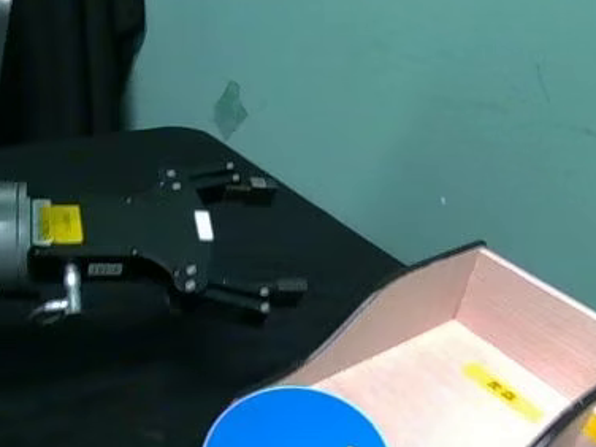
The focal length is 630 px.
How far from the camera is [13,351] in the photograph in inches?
16.94

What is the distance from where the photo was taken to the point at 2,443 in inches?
14.17

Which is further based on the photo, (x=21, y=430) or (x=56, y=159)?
(x=56, y=159)

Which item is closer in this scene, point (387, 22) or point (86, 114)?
point (387, 22)

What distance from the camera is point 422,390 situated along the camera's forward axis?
1.105 ft

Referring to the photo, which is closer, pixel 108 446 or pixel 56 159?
pixel 108 446

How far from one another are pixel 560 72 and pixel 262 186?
0.803 ft

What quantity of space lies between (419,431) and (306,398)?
17.3cm

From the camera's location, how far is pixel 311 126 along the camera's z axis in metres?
0.698

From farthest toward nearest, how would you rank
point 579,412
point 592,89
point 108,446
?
point 592,89, point 108,446, point 579,412

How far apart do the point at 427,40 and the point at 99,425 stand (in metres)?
0.412

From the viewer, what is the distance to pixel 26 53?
0.902 meters

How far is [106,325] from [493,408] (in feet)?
0.947

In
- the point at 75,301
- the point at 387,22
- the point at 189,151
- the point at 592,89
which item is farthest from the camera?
the point at 189,151

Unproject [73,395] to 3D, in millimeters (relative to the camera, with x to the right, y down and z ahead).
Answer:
(-150, 115, 402)

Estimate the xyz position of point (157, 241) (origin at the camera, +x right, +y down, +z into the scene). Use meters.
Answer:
(-0.076, 0.010, 0.335)

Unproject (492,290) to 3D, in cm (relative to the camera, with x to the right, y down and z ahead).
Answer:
(11.5, 4.1, 37.5)

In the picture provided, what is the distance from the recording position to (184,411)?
1.328ft

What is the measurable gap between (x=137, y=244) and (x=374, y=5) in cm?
37.5

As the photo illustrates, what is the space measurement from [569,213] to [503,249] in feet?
0.225

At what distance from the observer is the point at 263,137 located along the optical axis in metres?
0.768

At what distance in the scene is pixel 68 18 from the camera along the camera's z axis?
34.33 inches

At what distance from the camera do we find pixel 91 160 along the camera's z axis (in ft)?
2.388
